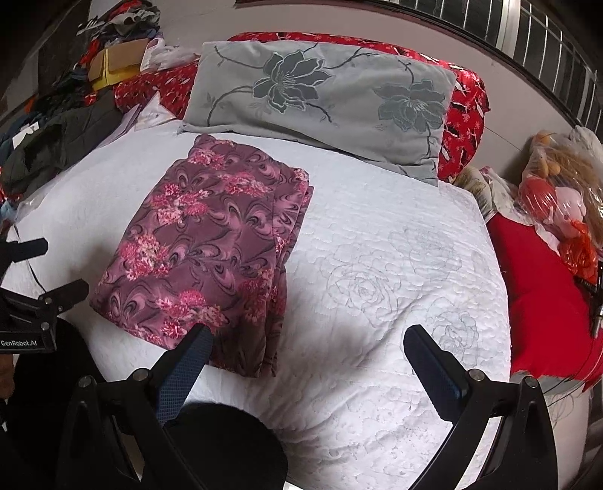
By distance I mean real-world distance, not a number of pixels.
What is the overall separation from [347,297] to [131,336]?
18.6cm

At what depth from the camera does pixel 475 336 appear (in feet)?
0.59

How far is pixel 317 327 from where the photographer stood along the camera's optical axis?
17.6 cm

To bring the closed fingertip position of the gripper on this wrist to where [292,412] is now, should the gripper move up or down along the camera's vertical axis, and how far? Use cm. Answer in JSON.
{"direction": "down", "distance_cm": 6.9}

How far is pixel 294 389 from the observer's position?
143 millimetres

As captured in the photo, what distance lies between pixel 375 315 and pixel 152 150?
45.4cm

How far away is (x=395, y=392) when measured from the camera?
0.476 ft

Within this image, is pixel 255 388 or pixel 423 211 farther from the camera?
pixel 423 211

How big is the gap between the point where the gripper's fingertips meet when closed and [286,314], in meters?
0.05

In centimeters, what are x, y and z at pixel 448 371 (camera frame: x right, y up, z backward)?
(5.2, -4.1, -6.4)

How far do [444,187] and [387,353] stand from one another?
369 millimetres

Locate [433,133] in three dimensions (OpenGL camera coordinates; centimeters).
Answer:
(23.5, 22.4, -32.8)

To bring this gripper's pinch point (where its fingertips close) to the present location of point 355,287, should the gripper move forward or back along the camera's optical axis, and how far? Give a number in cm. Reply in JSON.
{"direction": "forward", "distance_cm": 7.5}

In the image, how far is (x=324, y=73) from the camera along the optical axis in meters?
0.31

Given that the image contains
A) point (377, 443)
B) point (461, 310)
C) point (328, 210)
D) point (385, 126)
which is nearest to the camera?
point (377, 443)

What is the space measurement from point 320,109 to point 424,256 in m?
0.30

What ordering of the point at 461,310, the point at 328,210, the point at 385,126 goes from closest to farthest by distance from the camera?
1. the point at 461,310
2. the point at 328,210
3. the point at 385,126

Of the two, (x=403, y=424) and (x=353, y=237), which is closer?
(x=403, y=424)

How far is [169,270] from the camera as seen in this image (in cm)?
15.3

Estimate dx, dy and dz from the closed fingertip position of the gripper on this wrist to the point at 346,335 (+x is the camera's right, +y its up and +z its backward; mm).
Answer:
(33, -25, -45)

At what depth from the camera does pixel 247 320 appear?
153 millimetres

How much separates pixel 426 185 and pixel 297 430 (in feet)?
1.35

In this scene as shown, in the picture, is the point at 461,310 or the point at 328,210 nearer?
the point at 461,310

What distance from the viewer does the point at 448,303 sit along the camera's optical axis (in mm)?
203

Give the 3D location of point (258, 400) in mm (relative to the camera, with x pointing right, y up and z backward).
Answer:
(-30, -98, -135)

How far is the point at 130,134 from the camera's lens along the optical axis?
1.290 ft

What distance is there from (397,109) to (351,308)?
35.1 cm
